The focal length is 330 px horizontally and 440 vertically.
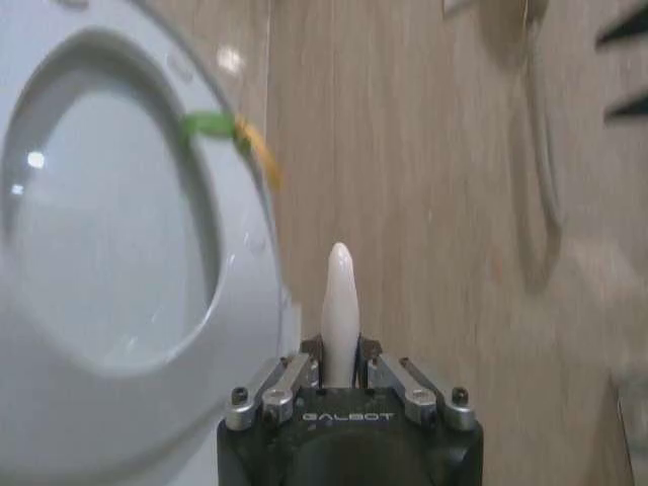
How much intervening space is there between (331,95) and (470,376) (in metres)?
0.595

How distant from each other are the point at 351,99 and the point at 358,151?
0.110 metres

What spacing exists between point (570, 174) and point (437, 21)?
343 millimetres

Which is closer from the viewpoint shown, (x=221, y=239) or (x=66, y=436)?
(x=66, y=436)

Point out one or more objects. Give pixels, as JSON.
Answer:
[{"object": "toilet brush", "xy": [340, 308]}]

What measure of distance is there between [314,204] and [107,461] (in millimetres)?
619

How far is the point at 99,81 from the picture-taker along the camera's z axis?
39.6 cm

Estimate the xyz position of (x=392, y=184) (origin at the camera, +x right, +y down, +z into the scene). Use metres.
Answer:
(0.143, -0.098, 0.709)

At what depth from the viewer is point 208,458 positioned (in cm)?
36.9

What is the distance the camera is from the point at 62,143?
34.4 centimetres

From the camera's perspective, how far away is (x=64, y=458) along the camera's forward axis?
264mm

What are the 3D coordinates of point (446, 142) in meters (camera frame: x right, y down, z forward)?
(0.237, -0.153, 0.646)

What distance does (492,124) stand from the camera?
595 mm

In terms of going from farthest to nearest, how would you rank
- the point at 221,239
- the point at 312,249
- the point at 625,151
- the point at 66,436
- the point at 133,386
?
1. the point at 312,249
2. the point at 625,151
3. the point at 221,239
4. the point at 133,386
5. the point at 66,436

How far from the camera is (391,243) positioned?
27.26 inches

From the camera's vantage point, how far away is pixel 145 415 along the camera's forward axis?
31.1cm

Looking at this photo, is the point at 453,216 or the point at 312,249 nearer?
the point at 453,216

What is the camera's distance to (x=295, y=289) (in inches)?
33.21
